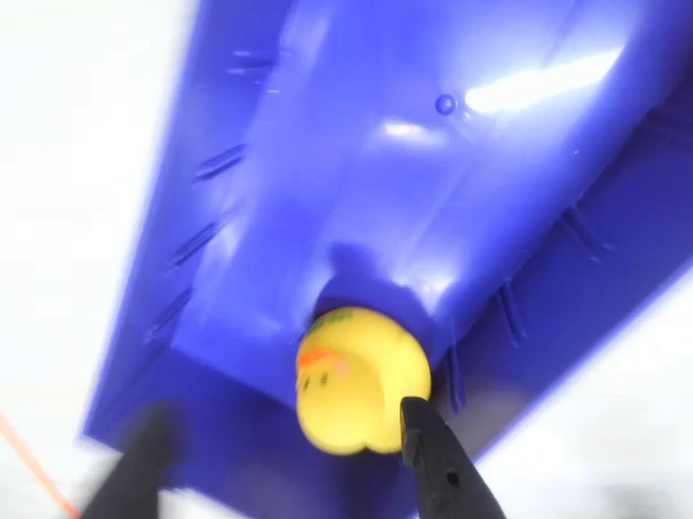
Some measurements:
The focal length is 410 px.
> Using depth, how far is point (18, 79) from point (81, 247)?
roughly 7.9 cm
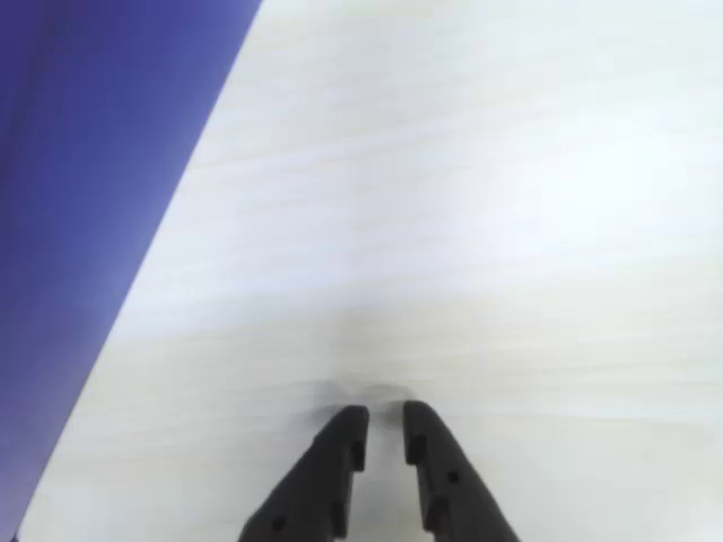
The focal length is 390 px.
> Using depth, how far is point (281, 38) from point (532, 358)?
roughly 13.9 cm
